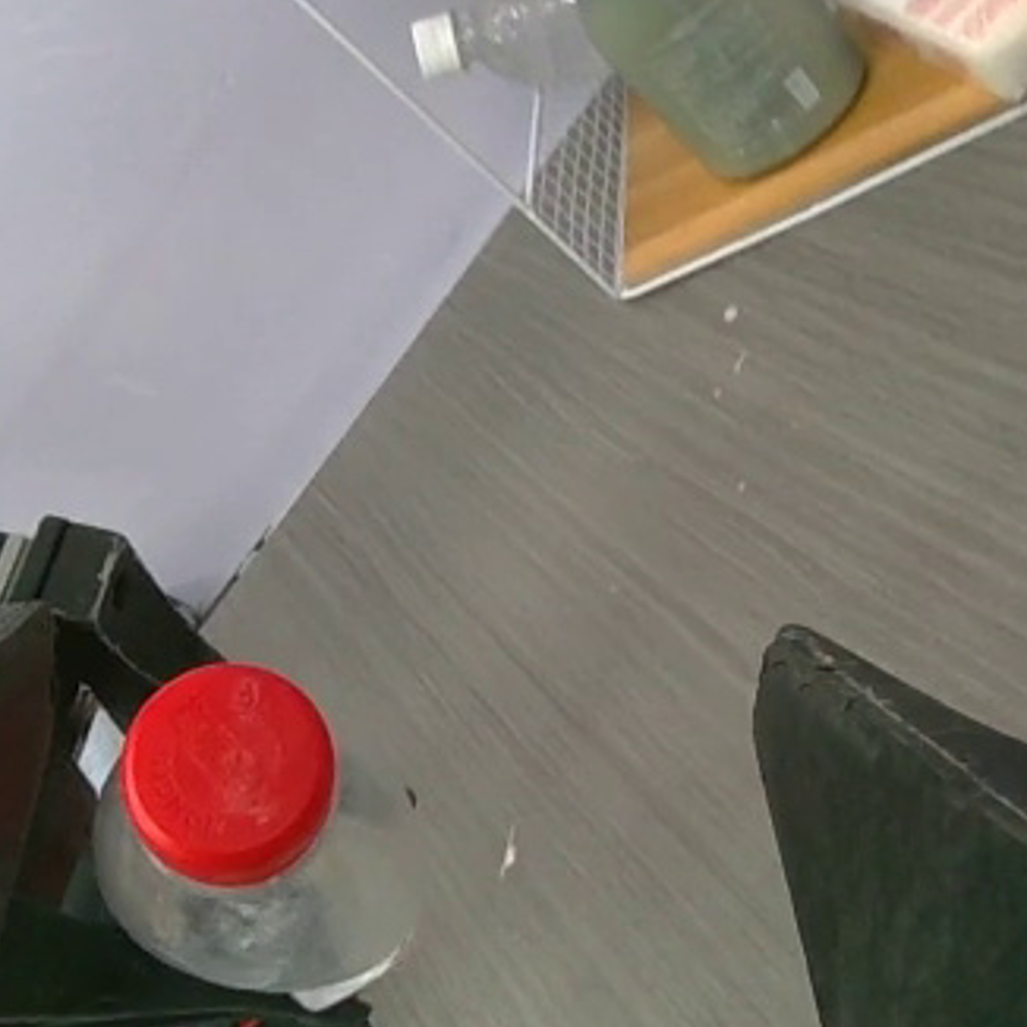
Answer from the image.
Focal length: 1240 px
To move the red cap at x=231, y=763 toward the frame edge it is already nearest, should the wrist yaw left or right? right
If the red cap at x=231, y=763 were set centered on the bottle at x=700, y=7, would some of the bottle at x=700, y=7 still show around it when seen from above? yes
After a 180-degree roll of the camera about its lens axis, is the red cap at x=231, y=763 pictured to the left or right of the bottle at x=700, y=7? right
Would the gripper need to open wider for the bottle at x=700, y=7 than for the red cap at x=231, y=763? yes
With focus locked on the red cap at x=231, y=763, does the bottle at x=700, y=7 sit in front of the focus or behind the focus? behind the focus
In a nearest-first ordering of the bottle at x=700, y=7 and the red cap at x=231, y=763 by distance from the camera, would placing the red cap at x=231, y=763 first be wrong or correct? correct
